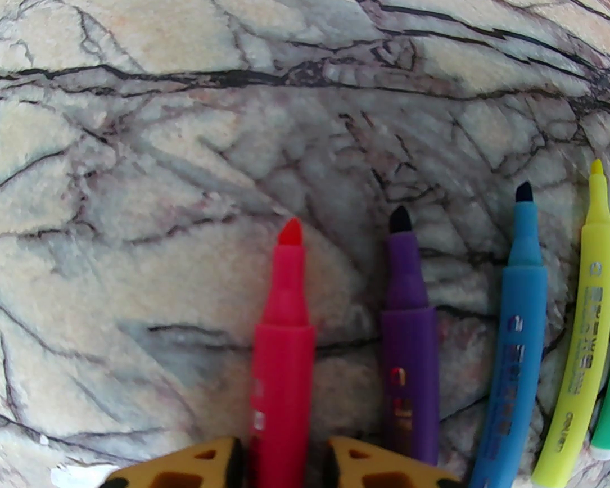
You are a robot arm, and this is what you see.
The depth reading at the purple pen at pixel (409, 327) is 9.0 cm.
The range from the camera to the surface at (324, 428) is 9.6 cm.
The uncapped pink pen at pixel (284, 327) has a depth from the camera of 8.6 cm.
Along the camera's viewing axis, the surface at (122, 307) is 9.7 cm out.
